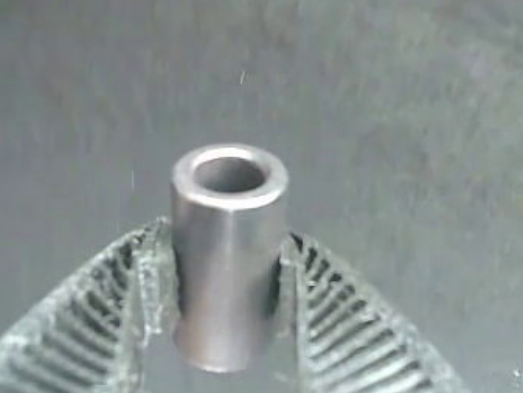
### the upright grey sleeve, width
Something like 1.8 centimetres.

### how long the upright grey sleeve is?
4.2 centimetres, roughly.

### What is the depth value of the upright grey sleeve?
Approximately 11.5 centimetres.

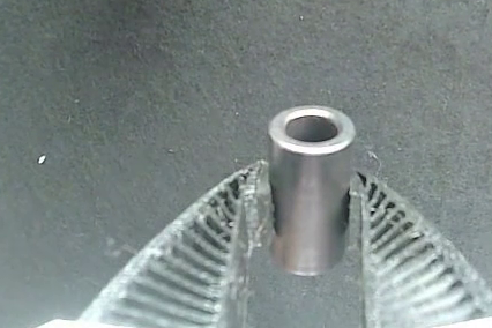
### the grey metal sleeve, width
Something like 1.8 centimetres.

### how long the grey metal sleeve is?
4.2 centimetres, roughly.

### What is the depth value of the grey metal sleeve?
Approximately 12.0 centimetres.

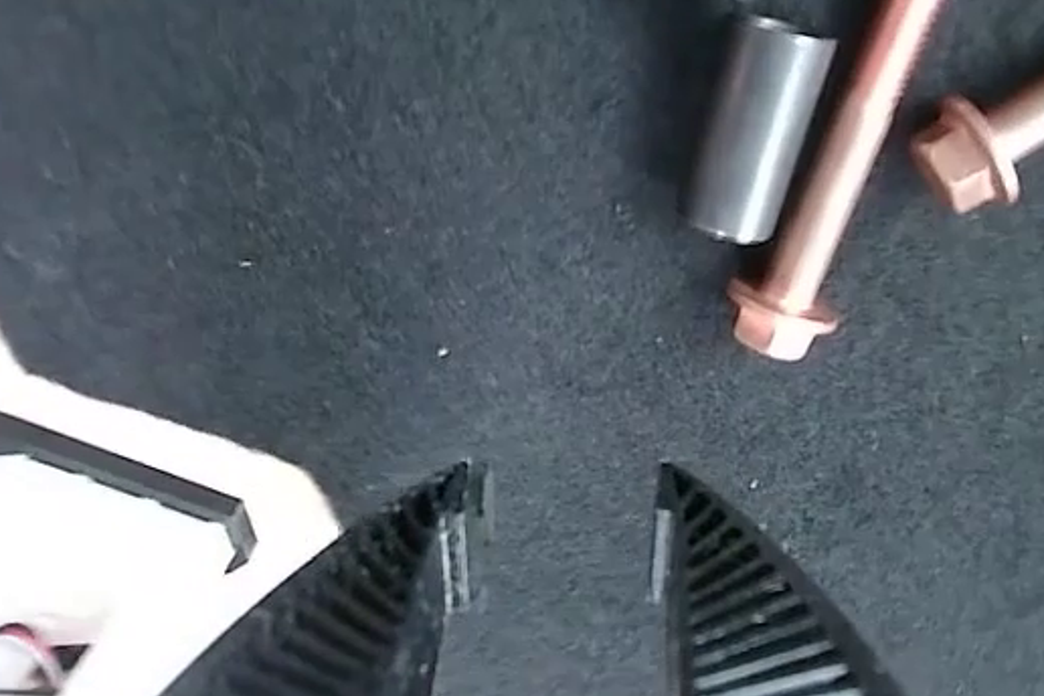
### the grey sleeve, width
Something like 1.8 centimetres.

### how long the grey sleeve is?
4.0 centimetres, roughly.

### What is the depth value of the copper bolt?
Approximately 17.3 centimetres.

